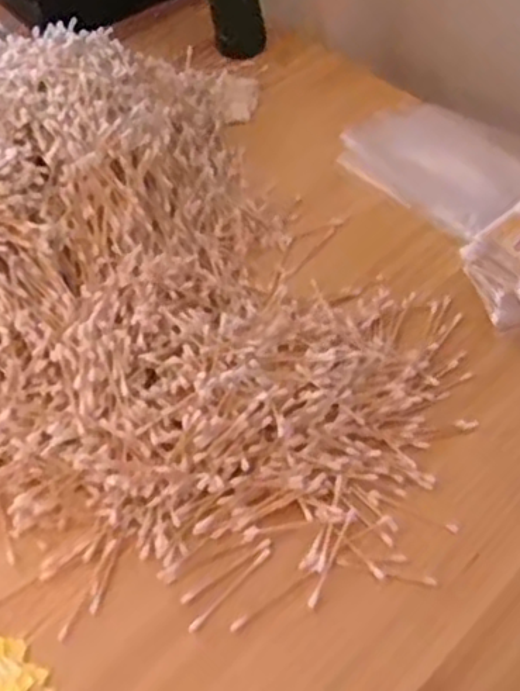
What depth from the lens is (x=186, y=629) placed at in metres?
0.59

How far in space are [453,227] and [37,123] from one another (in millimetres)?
378

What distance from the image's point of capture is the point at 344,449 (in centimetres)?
63.8

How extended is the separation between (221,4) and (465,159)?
350mm

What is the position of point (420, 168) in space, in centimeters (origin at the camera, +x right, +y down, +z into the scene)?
(15.4, -17.0, 77.4)

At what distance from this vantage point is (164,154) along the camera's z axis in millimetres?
768

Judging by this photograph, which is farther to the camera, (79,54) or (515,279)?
(79,54)

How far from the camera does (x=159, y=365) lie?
0.67 m

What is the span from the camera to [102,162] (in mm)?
732

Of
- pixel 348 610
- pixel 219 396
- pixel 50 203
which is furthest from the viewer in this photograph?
pixel 50 203

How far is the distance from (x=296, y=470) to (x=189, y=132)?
0.37 metres

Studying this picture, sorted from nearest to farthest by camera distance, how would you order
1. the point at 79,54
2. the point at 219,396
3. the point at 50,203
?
the point at 219,396 → the point at 50,203 → the point at 79,54

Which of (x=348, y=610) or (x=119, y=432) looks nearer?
(x=348, y=610)

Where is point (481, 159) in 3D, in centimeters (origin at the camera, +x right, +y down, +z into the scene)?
(20.8, -17.5, 75.3)

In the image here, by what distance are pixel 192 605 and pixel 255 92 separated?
0.53 m

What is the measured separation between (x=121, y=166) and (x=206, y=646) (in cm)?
39.4

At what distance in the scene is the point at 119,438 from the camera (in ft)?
2.13

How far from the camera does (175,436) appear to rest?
25.31 inches

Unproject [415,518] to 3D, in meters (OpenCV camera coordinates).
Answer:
(0.112, 0.120, 0.607)

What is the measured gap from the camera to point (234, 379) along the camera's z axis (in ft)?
2.11

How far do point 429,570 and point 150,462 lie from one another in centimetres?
21.3

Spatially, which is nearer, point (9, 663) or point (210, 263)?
point (9, 663)

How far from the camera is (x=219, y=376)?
2.116 feet
